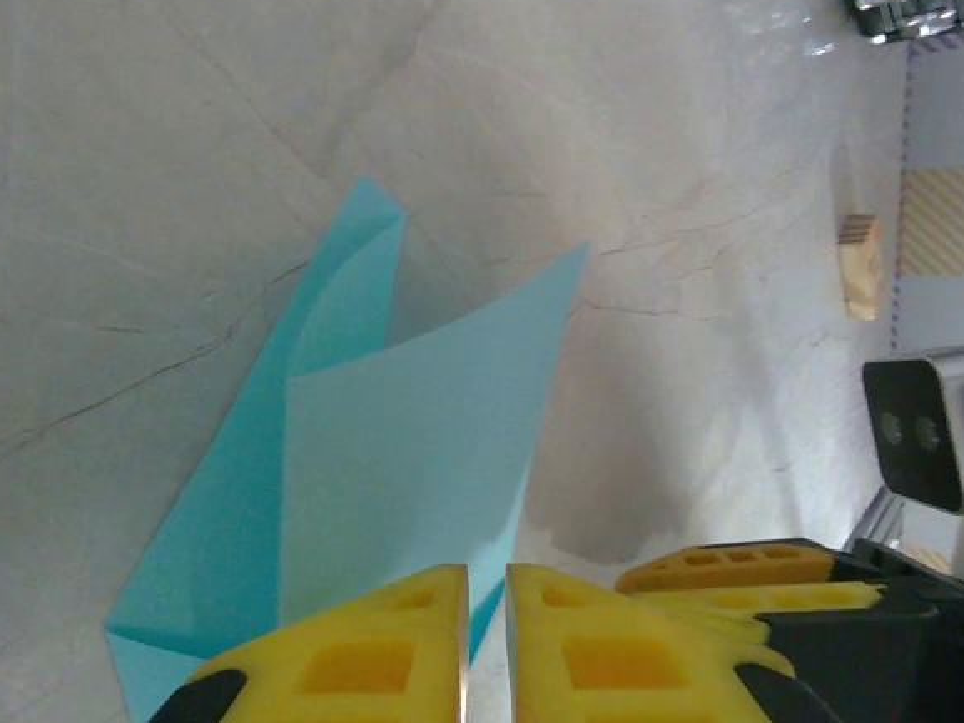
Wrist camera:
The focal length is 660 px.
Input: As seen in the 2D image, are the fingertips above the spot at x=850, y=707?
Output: Yes.
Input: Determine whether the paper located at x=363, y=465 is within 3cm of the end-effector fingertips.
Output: No.
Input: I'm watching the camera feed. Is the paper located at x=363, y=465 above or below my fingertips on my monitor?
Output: Above.
